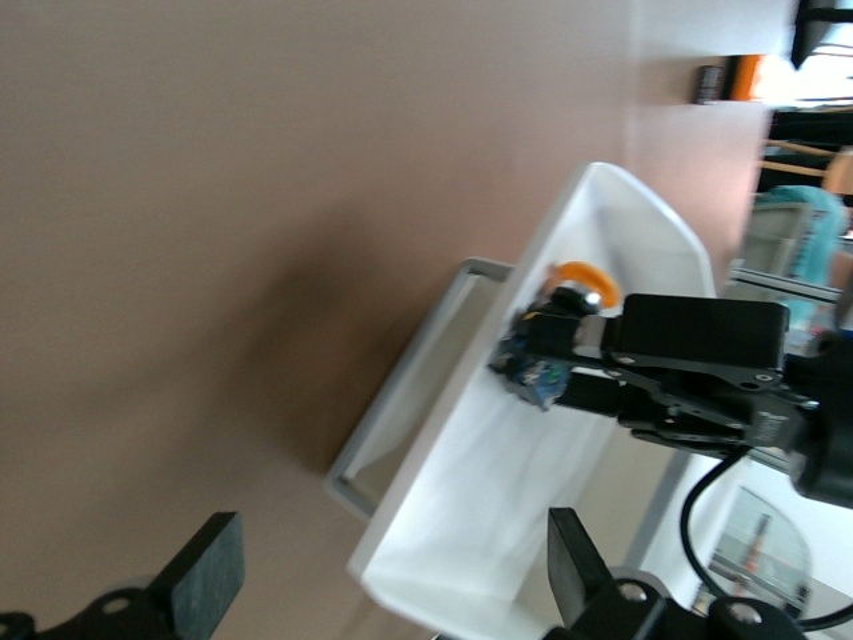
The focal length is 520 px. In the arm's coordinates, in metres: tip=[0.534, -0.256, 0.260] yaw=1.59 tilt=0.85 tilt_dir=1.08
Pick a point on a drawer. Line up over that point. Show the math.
Drawer: at (493, 494)
Spot straight below the gripper: (127, 297)
Offset right in the image ≈ 0.128 m
Offset up in the image ≈ -0.118 m
Image right, in the arm's axes = (cos(yaw), sin(yaw)) = (cos(1.59), sin(1.59)) = (-0.019, 1.000)
Image up, in the arm's axes = (-sin(yaw), cos(yaw)) = (-1.000, -0.019)
Move = offset right * image right + offset up * image up = 0.128 * (-0.019, 1.000) + (-0.118) * (-1.000, -0.019) = (0.116, 0.130) m
Goal = tip + move = (0.534, -0.256) + (0.116, 0.130) = (0.650, -0.126) m
Distance to move = sqrt(0.116^2 + 0.130^2) = 0.174 m
Lined up before the move (within 0.02 m)? 0.174 >= 0.02, so no
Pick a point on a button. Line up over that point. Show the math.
Button: at (585, 283)
Spot straight below the gripper: (127, 297)
Offset right in the image ≈ 0.172 m
Offset up in the image ≈ 0.021 m
Image right, in the arm's axes = (cos(yaw), sin(yaw)) = (cos(1.59), sin(1.59)) = (-0.019, 1.000)
Image up, in the arm's axes = (-sin(yaw), cos(yaw)) = (-1.000, -0.019)
Move = offset right * image right + offset up * image up = 0.172 * (-0.019, 1.000) + 0.021 * (-1.000, -0.019) = (-0.024, 0.172) m
Goal = tip + move = (0.534, -0.256) + (-0.024, 0.172) = (0.510, -0.084) m
Distance to move = sqrt((-0.024)^2 + 0.172^2) = 0.174 m
Lined up before the move (within 0.02 m)? 0.174 >= 0.02, so no
